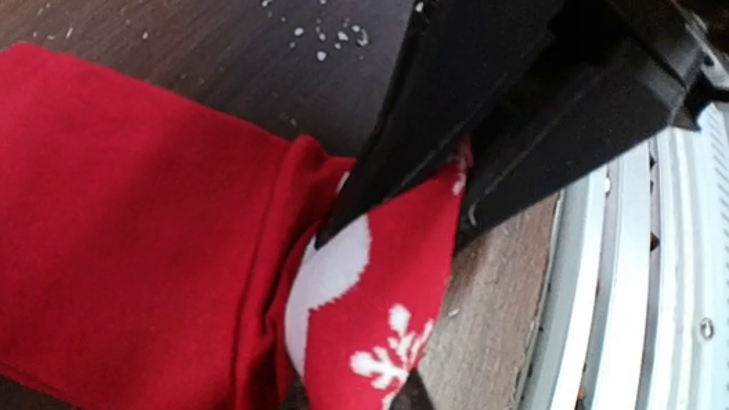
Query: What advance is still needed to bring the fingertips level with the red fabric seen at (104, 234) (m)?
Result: about 0.018 meters
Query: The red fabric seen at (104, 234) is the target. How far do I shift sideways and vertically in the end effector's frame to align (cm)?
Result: left by 6.1 centimeters, up by 2.6 centimeters
